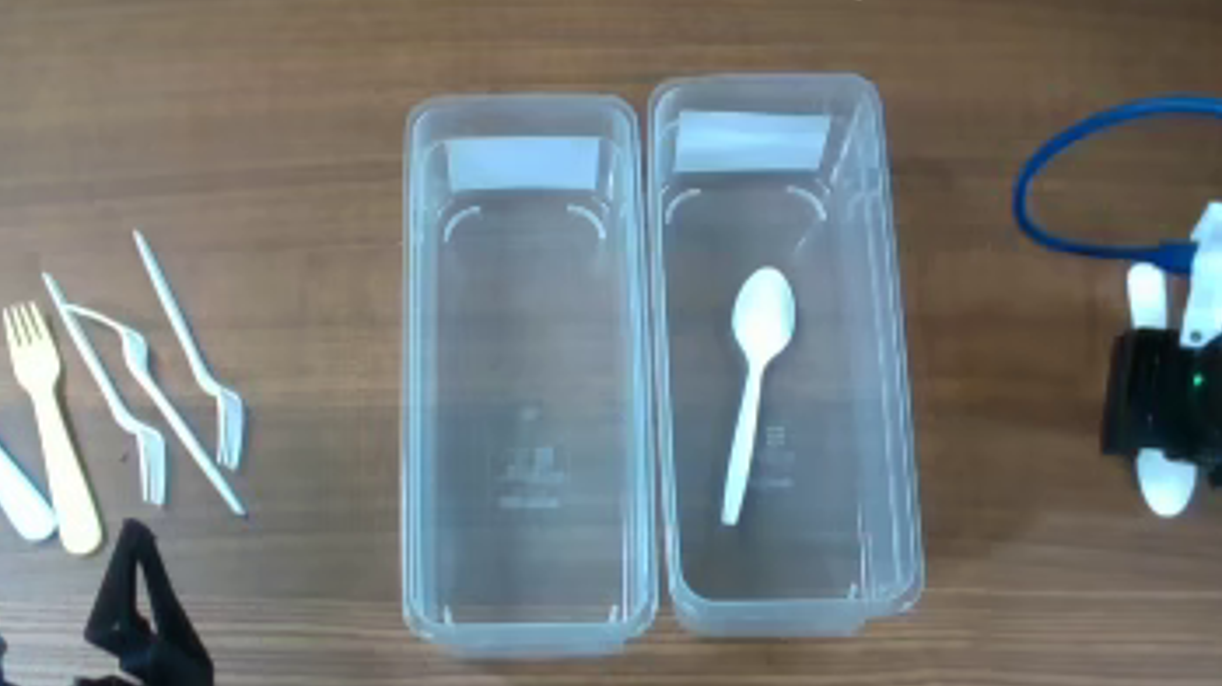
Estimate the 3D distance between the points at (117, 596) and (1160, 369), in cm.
55.2
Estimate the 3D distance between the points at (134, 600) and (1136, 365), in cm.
53.3
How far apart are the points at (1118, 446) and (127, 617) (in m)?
0.538
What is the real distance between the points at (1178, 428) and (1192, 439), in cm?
0.9
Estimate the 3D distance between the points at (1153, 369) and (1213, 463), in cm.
6.1
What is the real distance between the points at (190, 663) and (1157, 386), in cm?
52.3
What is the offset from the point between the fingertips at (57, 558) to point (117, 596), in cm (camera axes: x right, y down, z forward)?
4.6, 1.4, -6.7
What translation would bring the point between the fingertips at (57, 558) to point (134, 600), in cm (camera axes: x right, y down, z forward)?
5.3, 1.6, -6.3
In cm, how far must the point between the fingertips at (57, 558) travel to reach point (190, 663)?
10.0
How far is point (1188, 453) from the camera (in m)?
0.851
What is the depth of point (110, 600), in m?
0.692
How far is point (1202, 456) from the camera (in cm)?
85.3
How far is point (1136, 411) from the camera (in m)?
0.854
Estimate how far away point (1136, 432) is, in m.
0.853
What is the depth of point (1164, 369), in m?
0.856
